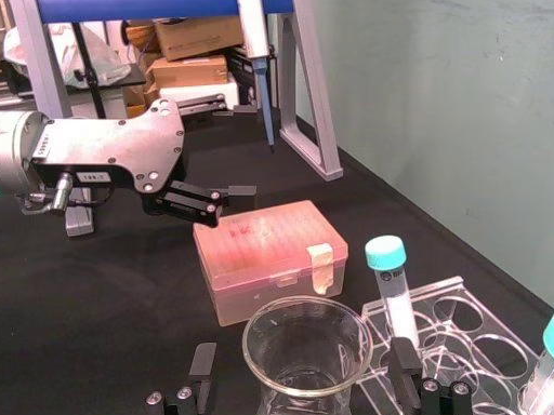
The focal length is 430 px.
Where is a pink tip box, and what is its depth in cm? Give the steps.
Location: (262, 255)
Endpoints: (205, 276), (343, 240)
Size in pixels = √((343 - 205)² + (276 - 240)²) = 143 px
Real size ≈ 11.9 cm
Distance from the camera = focal length · real size / size in pixels = 430 · 11.9 / 143 = 35.8 cm
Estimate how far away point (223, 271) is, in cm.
32.9
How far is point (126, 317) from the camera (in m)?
0.36
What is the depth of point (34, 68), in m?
0.40
